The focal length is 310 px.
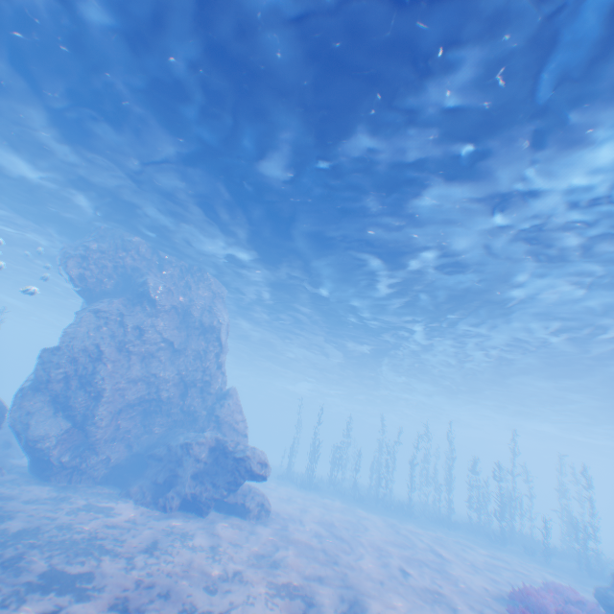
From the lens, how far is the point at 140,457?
51.1 feet

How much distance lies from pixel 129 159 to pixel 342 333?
18.9 metres

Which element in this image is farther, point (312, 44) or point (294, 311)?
point (294, 311)

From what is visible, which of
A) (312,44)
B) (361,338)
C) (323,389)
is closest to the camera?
(312,44)

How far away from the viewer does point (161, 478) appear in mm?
13805

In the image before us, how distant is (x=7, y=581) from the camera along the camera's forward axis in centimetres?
620

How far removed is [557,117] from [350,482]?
1607 inches

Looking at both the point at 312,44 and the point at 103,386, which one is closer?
the point at 312,44

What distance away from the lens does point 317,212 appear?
1325 cm

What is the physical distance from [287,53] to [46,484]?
57.6 feet

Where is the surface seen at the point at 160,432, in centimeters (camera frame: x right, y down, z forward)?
(-796, 681, 1670)

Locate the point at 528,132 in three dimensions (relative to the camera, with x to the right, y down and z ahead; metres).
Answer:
(6.13, -4.83, 8.51)

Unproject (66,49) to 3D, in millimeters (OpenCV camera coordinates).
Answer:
(-7168, -7683, 9156)

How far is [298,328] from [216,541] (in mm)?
18080

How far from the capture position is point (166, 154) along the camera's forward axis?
12.1m

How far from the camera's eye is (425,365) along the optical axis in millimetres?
29172

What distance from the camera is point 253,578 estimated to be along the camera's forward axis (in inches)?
341

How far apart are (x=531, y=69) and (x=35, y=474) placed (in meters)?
22.3

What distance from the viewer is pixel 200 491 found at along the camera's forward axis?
13344 mm

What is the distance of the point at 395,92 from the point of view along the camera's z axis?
27.2 feet

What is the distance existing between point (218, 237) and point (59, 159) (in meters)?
7.48

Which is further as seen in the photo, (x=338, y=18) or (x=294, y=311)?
(x=294, y=311)

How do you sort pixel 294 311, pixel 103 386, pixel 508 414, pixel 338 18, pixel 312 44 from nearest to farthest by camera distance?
pixel 338 18
pixel 312 44
pixel 103 386
pixel 294 311
pixel 508 414
